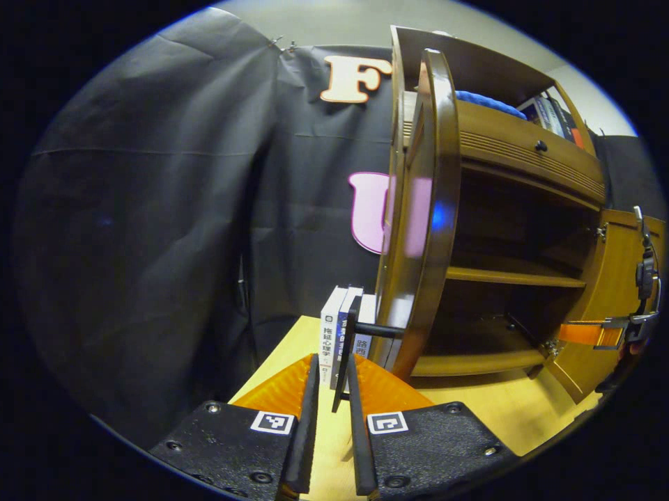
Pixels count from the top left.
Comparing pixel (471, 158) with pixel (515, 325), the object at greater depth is pixel (515, 325).
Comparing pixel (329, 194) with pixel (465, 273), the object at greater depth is pixel (329, 194).
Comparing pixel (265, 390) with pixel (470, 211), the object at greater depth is pixel (470, 211).
